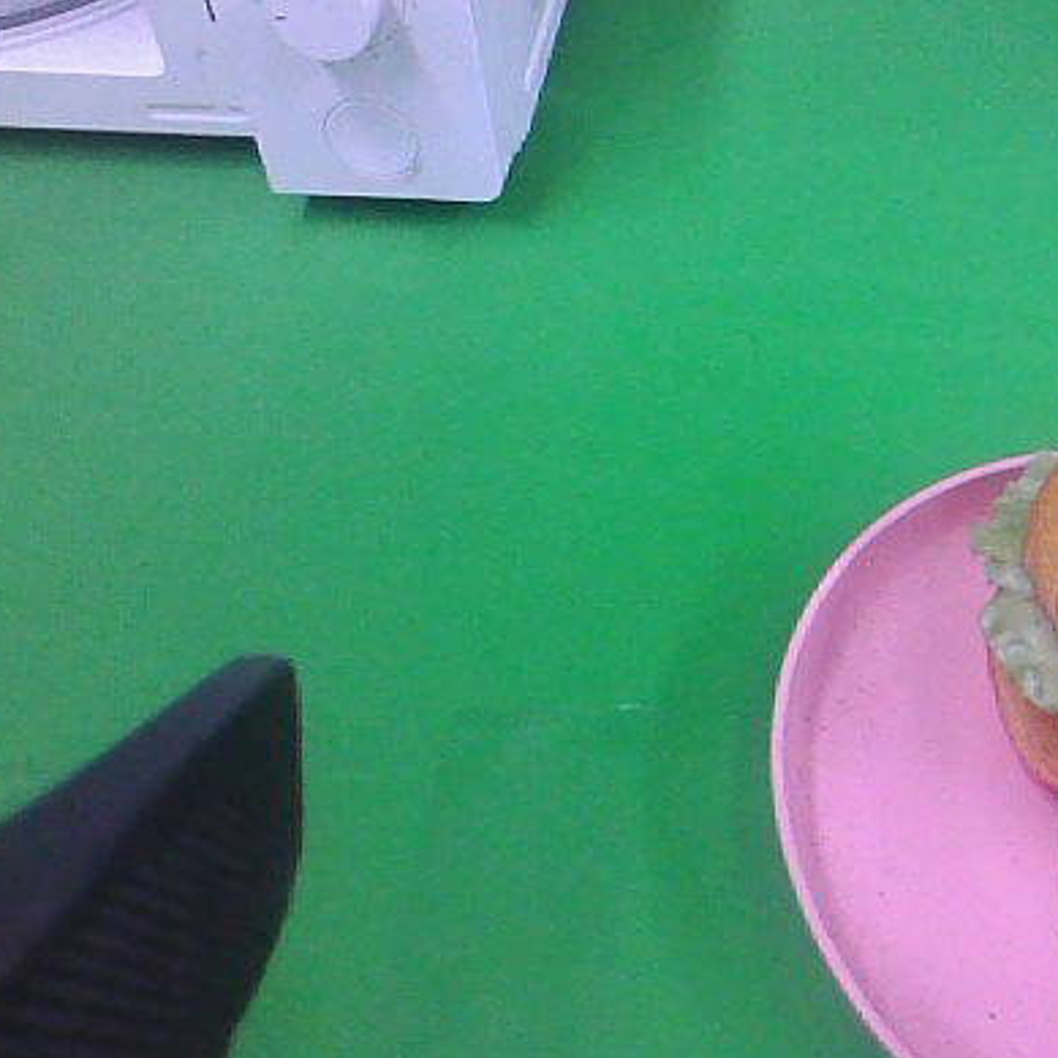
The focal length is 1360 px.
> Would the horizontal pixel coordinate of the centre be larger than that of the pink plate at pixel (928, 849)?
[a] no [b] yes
a
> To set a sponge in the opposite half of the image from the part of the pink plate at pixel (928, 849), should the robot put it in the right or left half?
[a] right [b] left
b
